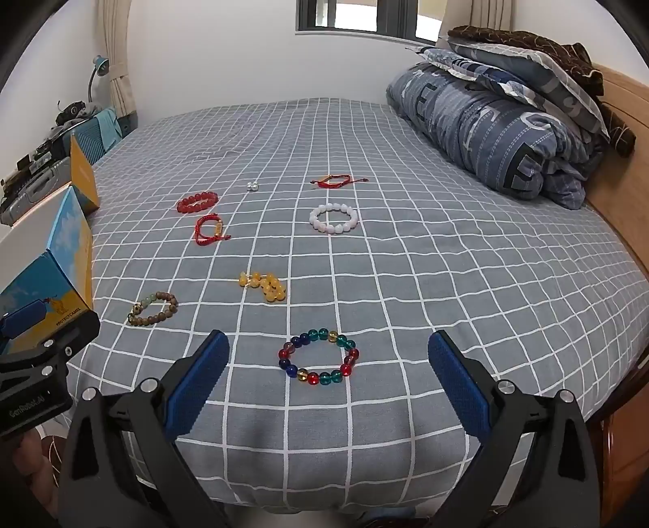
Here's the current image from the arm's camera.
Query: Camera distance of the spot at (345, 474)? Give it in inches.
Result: The camera is 5in from the spot at (345, 474).
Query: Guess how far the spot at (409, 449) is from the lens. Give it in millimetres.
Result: It's about 142mm away.
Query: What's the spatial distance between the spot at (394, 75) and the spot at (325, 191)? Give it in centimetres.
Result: I'd say 100cm.
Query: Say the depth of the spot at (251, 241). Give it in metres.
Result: 0.32m, roughly.
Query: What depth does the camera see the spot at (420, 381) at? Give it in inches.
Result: The depth is 7in.
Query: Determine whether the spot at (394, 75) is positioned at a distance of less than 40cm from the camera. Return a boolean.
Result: false
